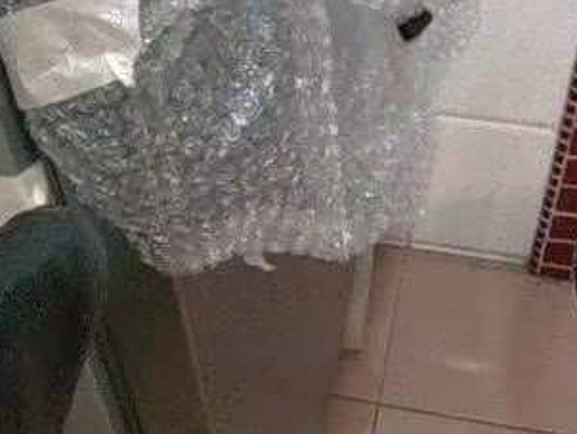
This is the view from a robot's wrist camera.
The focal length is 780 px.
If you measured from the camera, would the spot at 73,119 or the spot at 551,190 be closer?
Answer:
The spot at 73,119
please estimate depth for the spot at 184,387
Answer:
~422 mm
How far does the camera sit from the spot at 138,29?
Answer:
~262 mm
